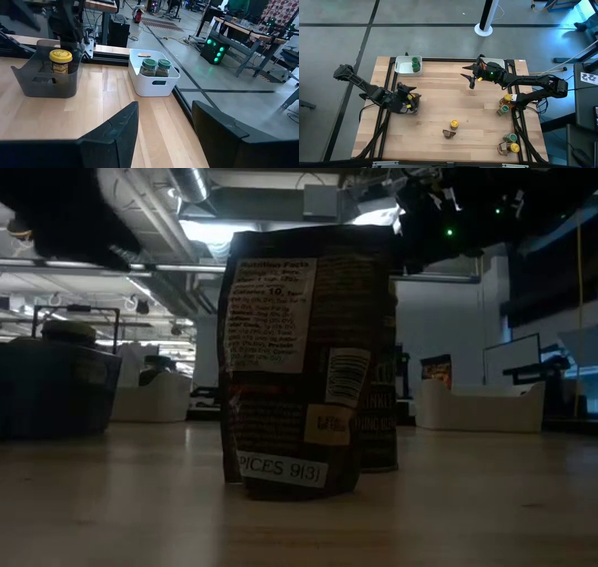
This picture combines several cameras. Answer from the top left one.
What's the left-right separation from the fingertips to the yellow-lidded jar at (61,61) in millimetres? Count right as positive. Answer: -219
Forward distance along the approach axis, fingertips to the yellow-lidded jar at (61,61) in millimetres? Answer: 260
